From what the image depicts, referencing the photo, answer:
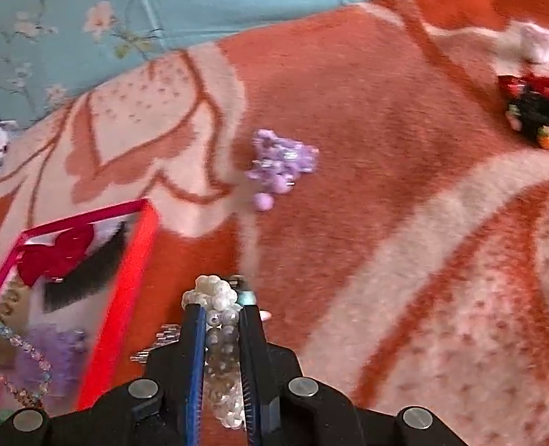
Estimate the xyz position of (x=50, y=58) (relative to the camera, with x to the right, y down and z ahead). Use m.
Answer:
(-0.384, -0.294, 0.531)

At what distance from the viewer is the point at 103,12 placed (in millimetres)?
485

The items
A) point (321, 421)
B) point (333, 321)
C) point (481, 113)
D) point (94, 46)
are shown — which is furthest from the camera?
point (94, 46)

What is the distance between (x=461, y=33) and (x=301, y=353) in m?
0.422

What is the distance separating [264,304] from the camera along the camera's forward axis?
26.8cm

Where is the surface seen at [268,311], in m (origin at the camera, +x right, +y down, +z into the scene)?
(-0.003, 0.063, 0.262)

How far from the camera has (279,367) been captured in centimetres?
8.8

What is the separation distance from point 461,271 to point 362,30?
367 mm

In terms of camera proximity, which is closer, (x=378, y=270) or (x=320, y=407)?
(x=320, y=407)

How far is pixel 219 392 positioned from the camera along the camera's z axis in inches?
4.57

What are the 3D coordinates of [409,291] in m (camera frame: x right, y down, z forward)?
(0.085, 0.043, 0.224)

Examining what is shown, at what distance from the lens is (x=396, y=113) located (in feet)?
1.120

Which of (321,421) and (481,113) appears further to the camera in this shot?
(481,113)

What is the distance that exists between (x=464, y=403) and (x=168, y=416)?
0.503 feet

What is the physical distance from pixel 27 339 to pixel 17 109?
0.563 m

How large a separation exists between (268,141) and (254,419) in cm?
34.5

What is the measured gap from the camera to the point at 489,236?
222mm

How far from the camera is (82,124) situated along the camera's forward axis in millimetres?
557

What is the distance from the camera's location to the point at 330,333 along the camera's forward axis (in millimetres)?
226

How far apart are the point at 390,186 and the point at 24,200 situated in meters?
0.544

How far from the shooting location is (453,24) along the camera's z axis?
412mm

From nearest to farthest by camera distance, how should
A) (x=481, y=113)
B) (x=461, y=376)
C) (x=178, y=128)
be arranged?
(x=461, y=376)
(x=481, y=113)
(x=178, y=128)

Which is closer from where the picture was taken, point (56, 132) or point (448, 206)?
point (448, 206)
